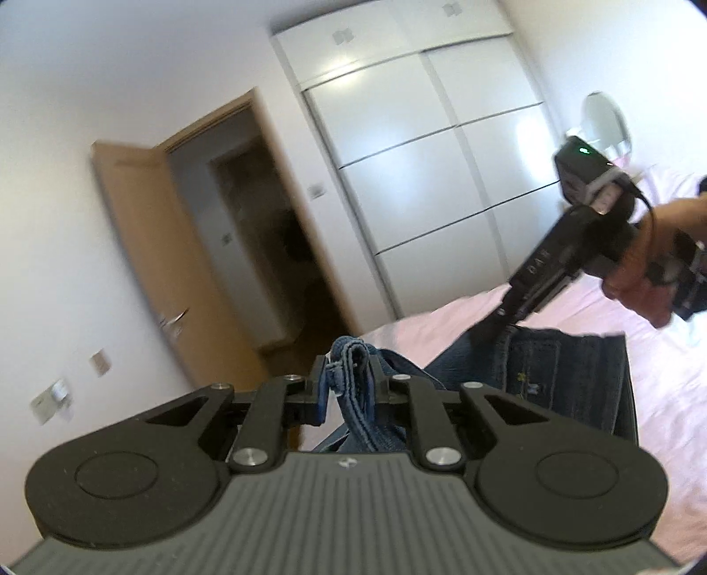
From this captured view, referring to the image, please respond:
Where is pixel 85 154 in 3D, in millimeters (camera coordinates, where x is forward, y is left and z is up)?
(1186, 1368, 682)

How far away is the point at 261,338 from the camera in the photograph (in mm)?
3085

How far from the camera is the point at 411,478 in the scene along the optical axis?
55mm

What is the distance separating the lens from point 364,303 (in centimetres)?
213.8

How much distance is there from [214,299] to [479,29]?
255.0 centimetres

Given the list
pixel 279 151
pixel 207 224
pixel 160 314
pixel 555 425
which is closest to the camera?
pixel 555 425

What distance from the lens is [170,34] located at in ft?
5.230

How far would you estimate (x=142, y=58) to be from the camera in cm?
161.7

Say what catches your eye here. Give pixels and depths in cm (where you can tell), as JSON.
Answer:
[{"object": "open wooden door", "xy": [168, 266], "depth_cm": 156.4}, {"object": "round mirror", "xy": [606, 120]}, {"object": "white sliding wardrobe", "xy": [433, 177], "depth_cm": 198.5}, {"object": "pink bed", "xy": [654, 398]}]

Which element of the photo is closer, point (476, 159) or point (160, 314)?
point (160, 314)

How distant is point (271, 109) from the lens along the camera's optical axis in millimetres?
1821

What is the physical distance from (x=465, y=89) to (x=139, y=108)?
2273 millimetres

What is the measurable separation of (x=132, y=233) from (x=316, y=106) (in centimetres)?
132.3

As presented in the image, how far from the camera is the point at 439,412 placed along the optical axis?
0.079 m

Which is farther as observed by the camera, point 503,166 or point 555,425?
point 503,166

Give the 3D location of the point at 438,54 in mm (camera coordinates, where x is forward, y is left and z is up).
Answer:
(1720, -595, 1538)

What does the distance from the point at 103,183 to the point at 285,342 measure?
2226 millimetres

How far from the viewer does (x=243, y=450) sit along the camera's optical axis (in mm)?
62
